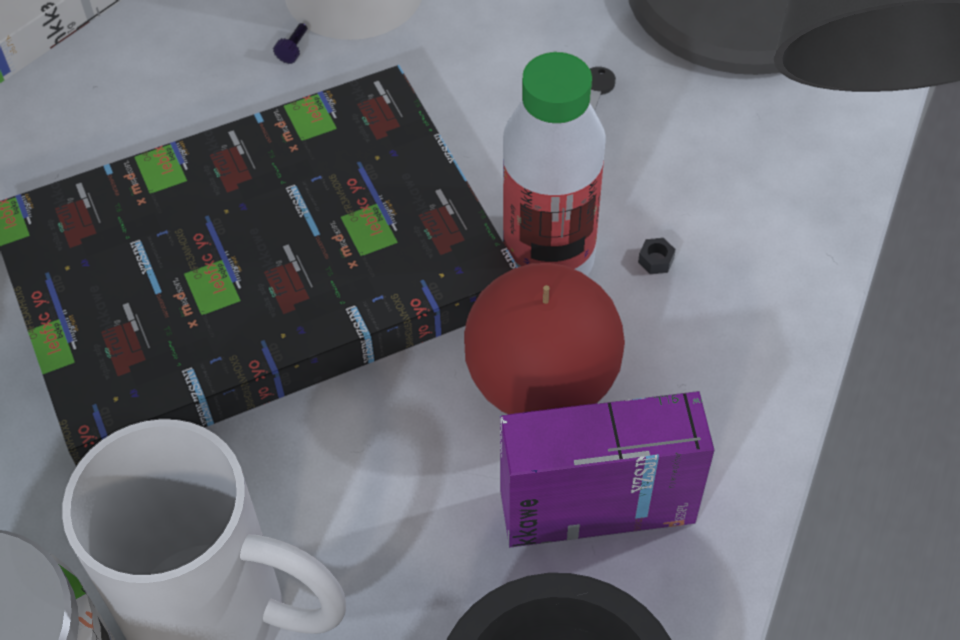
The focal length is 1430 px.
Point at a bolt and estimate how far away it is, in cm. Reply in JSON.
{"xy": [289, 45], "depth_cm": 78.8}
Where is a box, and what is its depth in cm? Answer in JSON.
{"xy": [603, 468], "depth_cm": 58.3}
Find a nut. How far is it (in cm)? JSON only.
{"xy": [656, 248], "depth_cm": 72.0}
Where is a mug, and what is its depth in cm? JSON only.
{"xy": [170, 521], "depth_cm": 60.8}
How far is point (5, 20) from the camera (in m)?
0.785
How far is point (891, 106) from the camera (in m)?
0.776
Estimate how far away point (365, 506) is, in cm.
64.7
